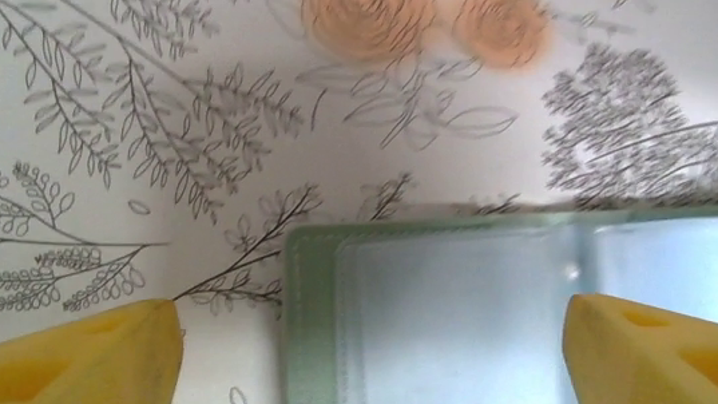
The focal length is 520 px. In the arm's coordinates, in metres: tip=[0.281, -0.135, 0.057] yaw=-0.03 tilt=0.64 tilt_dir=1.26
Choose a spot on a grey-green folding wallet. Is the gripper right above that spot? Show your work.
Grey-green folding wallet: at (423, 325)
Going straight down, the gripper lands at: (338, 285)
Gap right in the image ≈ 0.022 m
Gap up in the image ≈ -0.011 m
Image right, in the arm's axes = (cos(yaw), sin(yaw)) = (cos(-0.03), sin(-0.03)) = (1.000, -0.030)
Image up, in the arm's axes = (-sin(yaw), cos(yaw)) = (0.030, 1.000)
Move = gap right * image right + gap up * image up = 0.022 * (1.000, -0.030) + (-0.011) * (0.030, 1.000) = (0.022, -0.012) m
Goal = tip + move = (0.281, -0.135) + (0.022, -0.012) = (0.303, -0.147) m
Length of the move = sqrt(0.022^2 + (-0.012)^2) = 0.025 m
Lined up (within 0.02 m)? 0.025 >= 0.02, so no
